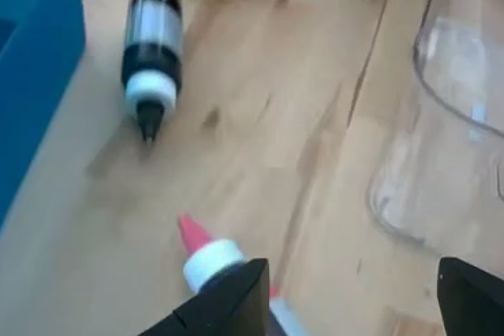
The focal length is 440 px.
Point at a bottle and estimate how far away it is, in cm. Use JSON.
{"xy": [153, 29], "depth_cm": 26.5}
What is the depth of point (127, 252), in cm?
22.3
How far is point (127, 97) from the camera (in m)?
0.247
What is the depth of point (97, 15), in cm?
31.2
